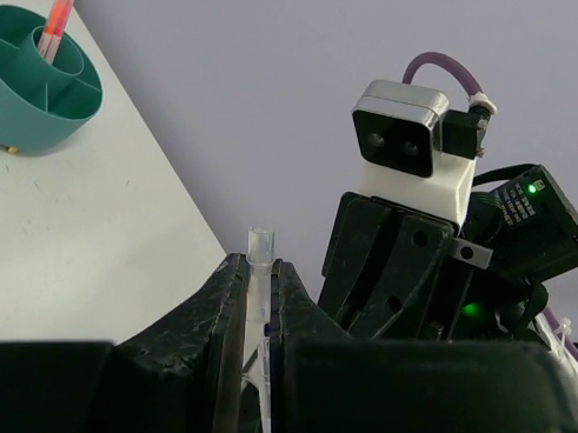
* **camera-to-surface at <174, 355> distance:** 0.07 m
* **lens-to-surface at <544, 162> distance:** 0.66 m
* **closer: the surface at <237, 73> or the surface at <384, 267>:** the surface at <384, 267>
